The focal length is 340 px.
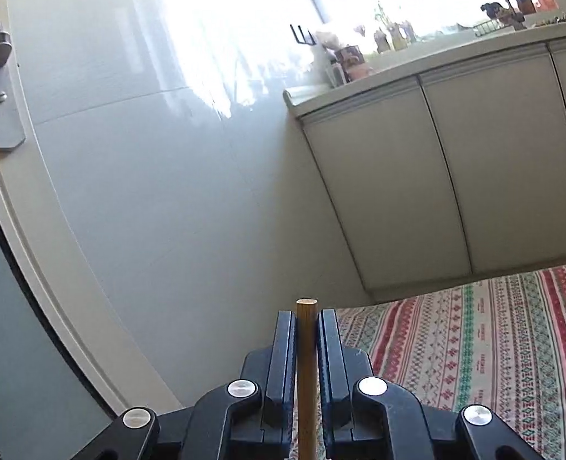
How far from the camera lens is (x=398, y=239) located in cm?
107.3

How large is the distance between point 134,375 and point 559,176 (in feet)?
3.557

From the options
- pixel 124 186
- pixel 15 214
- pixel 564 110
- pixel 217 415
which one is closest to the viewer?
pixel 217 415

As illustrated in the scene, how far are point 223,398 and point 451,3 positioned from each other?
1498 millimetres

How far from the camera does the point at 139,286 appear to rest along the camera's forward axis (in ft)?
1.705

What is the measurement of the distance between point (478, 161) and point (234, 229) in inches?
27.34

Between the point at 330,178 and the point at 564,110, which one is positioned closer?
the point at 564,110

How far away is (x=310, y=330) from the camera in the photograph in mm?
112

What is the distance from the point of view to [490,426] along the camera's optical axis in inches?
2.16

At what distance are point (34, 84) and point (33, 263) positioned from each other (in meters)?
0.319

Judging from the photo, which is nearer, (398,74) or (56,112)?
(56,112)

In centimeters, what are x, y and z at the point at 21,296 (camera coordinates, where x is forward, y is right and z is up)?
(28.2, -28.4, -6.9)

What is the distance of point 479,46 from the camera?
69.8 centimetres

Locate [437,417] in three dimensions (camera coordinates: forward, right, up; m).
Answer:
(0.065, 0.036, -0.044)

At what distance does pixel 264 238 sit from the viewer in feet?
2.665

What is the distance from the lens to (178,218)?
0.619 metres

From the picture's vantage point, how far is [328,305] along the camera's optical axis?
992 millimetres

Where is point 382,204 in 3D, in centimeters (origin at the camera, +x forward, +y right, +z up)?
(104.9, 31.5, 8.3)

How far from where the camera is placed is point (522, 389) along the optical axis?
329 mm

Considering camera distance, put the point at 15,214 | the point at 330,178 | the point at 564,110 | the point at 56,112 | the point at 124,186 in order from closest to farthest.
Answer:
the point at 15,214
the point at 56,112
the point at 124,186
the point at 564,110
the point at 330,178

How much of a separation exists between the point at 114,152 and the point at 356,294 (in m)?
0.913

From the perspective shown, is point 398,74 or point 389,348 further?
point 398,74

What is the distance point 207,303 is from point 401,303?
1.276ft
